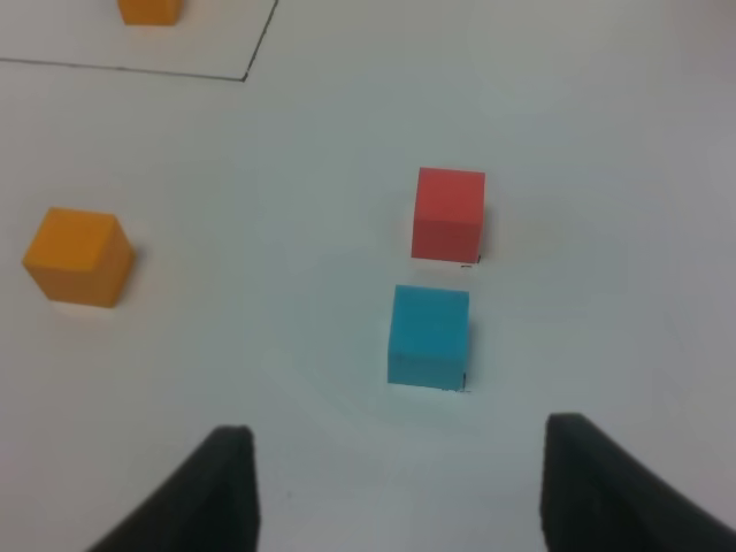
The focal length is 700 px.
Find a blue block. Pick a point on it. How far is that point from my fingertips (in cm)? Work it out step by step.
Where the fingertips would meet: pixel (385, 451), depth: about 12.0 cm
Blue block: pixel (430, 322), depth: about 37.3 cm
Ahead = object depth - fingertip depth = 37.3 - 12.0 = 25.3 cm
Right of the fingertips: about 3.0 cm
Down from the fingertips: about -0.6 cm
Straight-line distance = sqrt(ahead^2 + right^2 + down^2) = sqrt(25.3^2 + 3.0^2 + (-0.6)^2) = 25.5 cm
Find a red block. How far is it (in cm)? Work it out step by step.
Location: (449, 209)
Edges: (444, 259), (453, 170)
Size in the image = sqrt((453 - 444)^2 + (259 - 170)^2) = 89 px
Physical size: about 5.5 cm
Depth = focal length * physical size / size in the image = 700 * 5.5 / 89 = 43.3 cm
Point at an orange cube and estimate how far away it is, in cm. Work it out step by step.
Location: (81, 255)
Edges: (28, 250), (133, 264)
Size in the image = sqrt((133 - 28)^2 + (264 - 250)^2) = 106 px
Physical size: about 6.0 cm
Depth = focal length * physical size / size in the image = 700 * 6.0 / 106 = 39.6 cm
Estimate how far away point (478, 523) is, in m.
0.353
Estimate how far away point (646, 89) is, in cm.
53.6
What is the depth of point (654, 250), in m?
0.450
